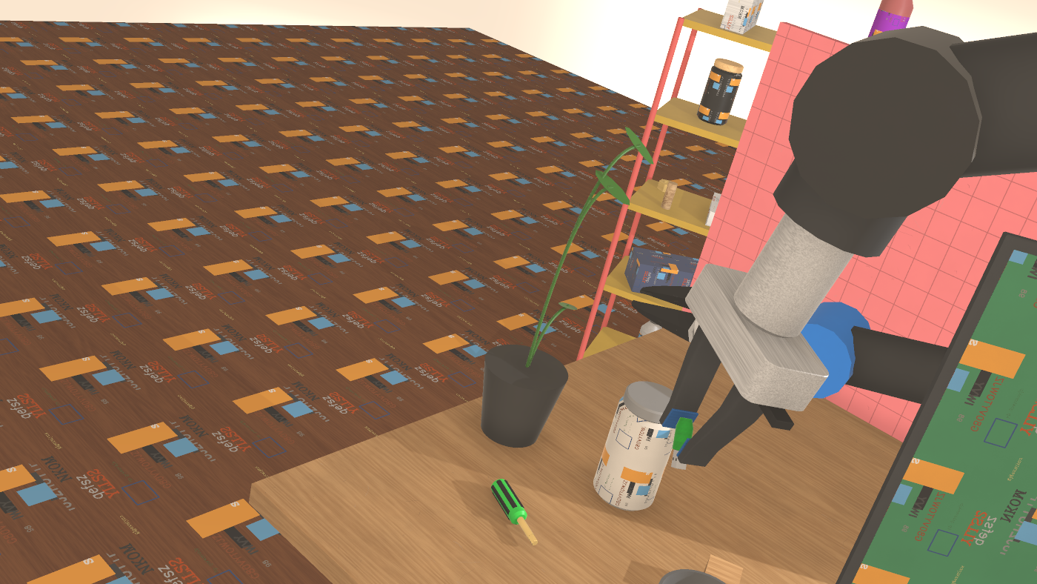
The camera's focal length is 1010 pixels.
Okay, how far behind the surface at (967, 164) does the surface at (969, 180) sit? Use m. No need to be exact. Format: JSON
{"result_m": 0.85}

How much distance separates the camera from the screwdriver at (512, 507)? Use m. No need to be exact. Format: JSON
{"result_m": 1.09}

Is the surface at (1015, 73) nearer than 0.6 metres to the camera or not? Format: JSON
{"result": true}

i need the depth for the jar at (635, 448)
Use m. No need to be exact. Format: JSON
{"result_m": 1.13}

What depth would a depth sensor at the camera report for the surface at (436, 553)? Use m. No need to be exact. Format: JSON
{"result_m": 1.03}

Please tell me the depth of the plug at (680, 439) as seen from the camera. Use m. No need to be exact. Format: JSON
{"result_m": 0.67}

